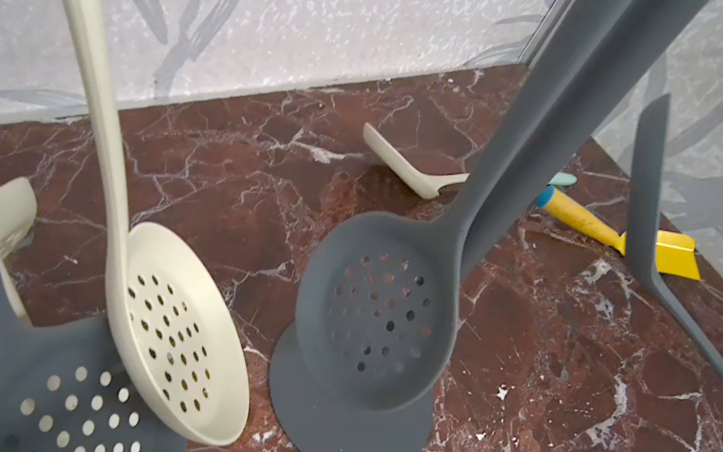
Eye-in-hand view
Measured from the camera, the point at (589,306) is 21.9 in away.
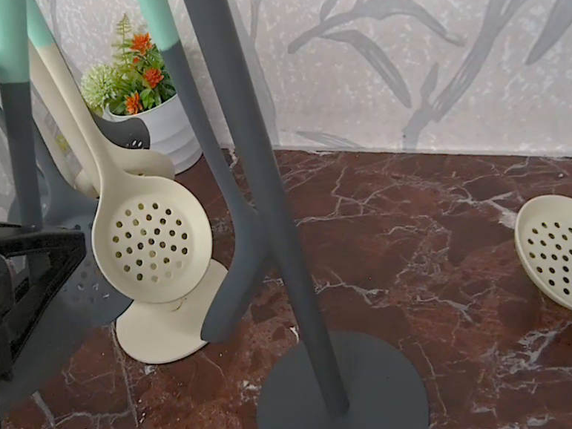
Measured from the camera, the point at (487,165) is 23.8 in away.
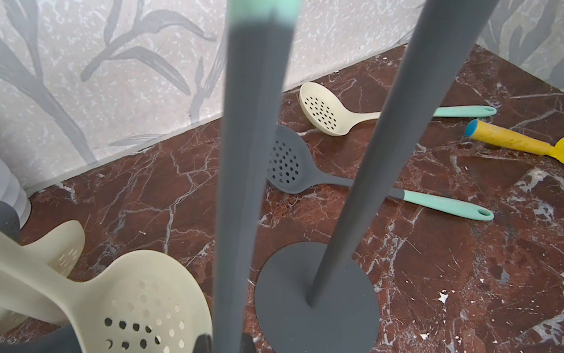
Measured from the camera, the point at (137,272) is 7.8 in away.
